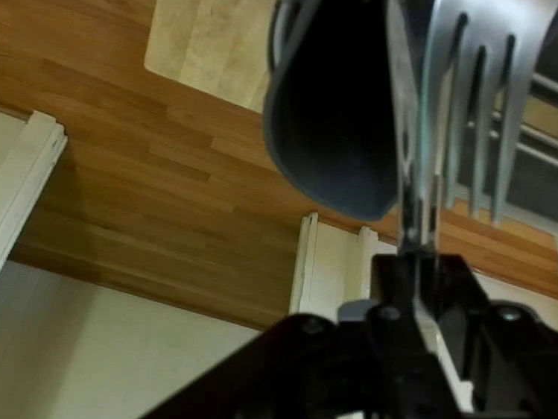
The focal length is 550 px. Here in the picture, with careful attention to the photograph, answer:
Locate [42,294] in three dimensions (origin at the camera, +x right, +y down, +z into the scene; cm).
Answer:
(-105.2, 38.4, 250.7)

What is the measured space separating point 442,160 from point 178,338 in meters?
2.58

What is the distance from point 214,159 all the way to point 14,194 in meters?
0.60

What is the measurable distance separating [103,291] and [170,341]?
39.4 cm

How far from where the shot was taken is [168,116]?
1.71 meters

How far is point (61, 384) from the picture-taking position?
7.613 ft

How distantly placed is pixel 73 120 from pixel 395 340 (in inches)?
71.93

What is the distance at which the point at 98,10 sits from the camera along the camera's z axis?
145.9cm

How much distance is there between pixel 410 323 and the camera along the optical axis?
121 millimetres

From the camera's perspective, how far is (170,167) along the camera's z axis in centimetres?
188.3

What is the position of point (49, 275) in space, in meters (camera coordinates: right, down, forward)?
(-1.042, 0.304, 2.564)

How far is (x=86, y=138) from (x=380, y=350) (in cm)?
186.9

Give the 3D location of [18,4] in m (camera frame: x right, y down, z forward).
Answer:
(-0.668, -0.527, 1.488)

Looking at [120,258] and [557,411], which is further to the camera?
[120,258]

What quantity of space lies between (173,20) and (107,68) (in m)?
1.38

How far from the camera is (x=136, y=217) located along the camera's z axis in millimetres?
2131

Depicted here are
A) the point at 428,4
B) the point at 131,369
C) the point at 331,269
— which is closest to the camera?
the point at 428,4

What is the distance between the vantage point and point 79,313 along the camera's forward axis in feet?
8.24

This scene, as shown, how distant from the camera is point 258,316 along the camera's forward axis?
2.58 metres

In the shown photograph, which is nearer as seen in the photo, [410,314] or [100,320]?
[410,314]

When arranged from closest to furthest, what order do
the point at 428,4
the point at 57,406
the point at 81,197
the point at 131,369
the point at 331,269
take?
the point at 428,4 → the point at 331,269 → the point at 81,197 → the point at 57,406 → the point at 131,369

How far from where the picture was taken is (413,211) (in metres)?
0.15

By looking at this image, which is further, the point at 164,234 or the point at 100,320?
the point at 100,320
